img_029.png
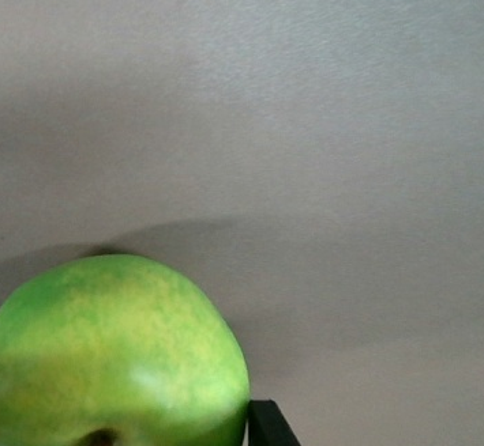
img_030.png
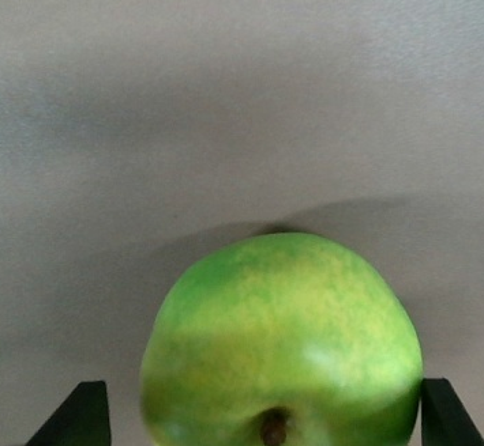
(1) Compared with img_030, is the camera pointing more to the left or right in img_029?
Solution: right
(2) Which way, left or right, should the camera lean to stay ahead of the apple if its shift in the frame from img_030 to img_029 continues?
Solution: left
